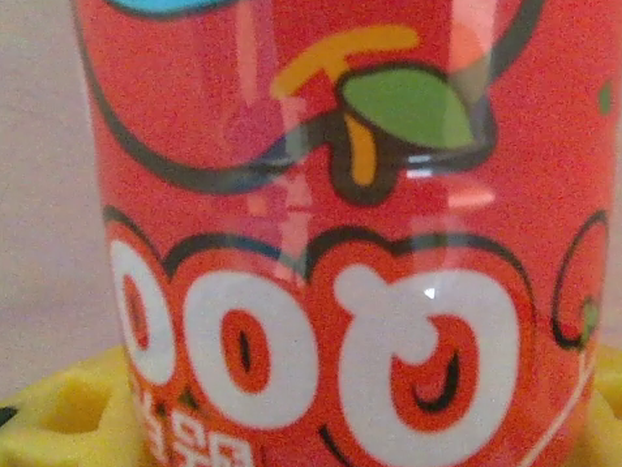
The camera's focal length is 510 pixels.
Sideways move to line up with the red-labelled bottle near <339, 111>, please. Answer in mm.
left by 4

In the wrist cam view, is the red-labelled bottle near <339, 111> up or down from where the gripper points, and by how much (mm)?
up by 55

